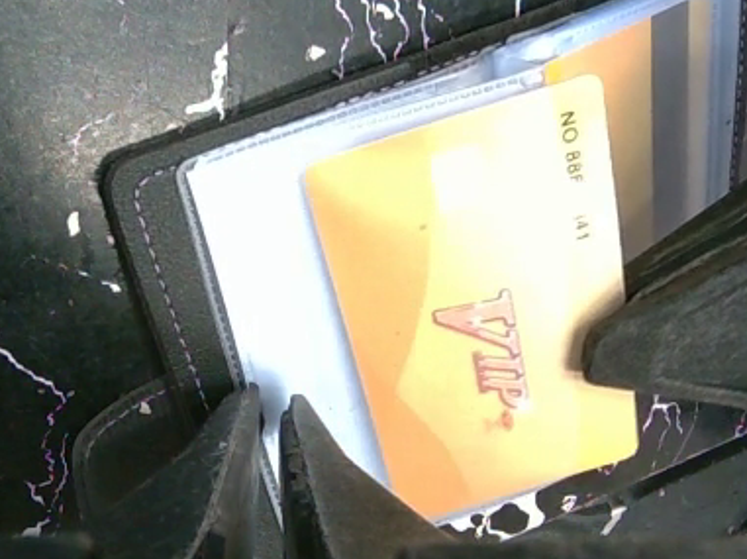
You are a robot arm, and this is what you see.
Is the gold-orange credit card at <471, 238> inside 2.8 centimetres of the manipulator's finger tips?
no

